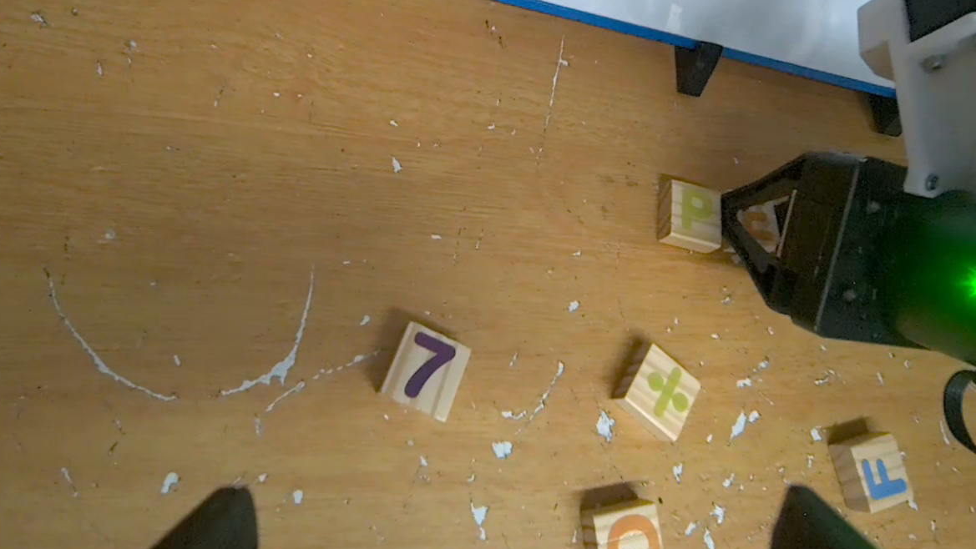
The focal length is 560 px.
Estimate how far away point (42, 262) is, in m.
0.218
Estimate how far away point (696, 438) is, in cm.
27.2
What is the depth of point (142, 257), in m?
0.229
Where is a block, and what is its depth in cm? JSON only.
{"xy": [428, 361], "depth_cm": 23.4}
